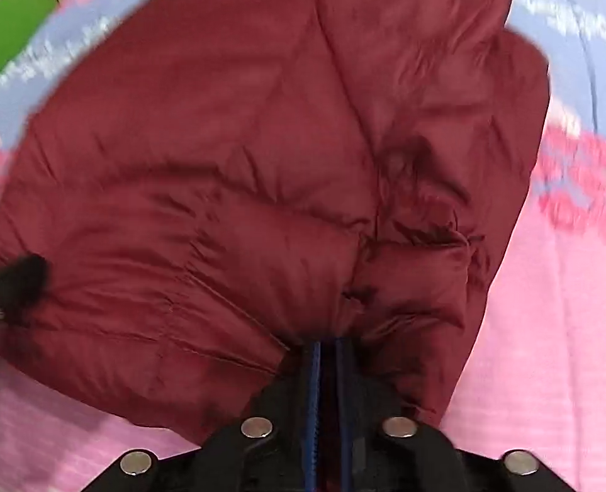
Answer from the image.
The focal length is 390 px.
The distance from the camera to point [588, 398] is 12 centimeters.
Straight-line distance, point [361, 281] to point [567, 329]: 11 centimeters.
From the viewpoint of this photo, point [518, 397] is 13 centimeters away.
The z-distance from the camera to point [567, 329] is 14 centimeters.
